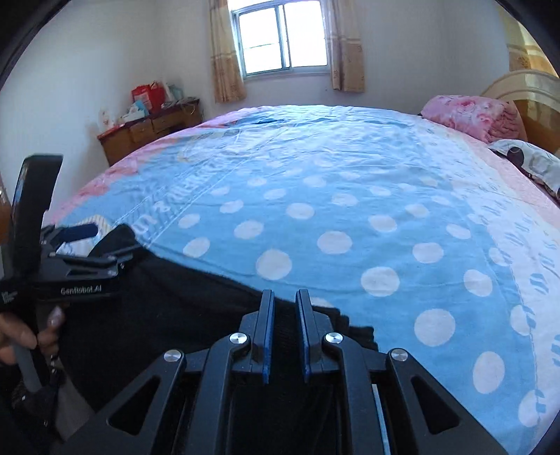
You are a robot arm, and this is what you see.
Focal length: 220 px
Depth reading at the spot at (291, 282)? Roughly 0.167 m from the viewpoint.
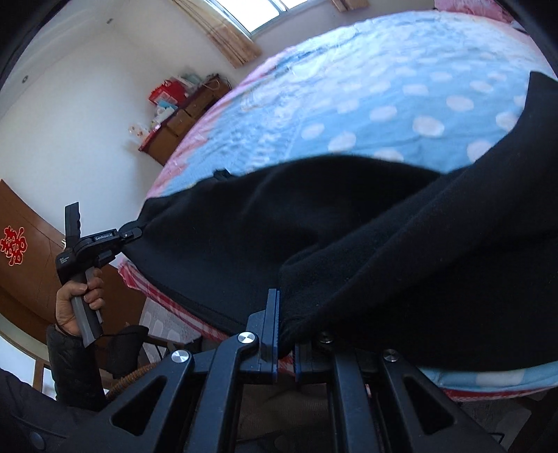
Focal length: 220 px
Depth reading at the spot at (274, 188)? Roughly 0.192 m from the viewpoint.
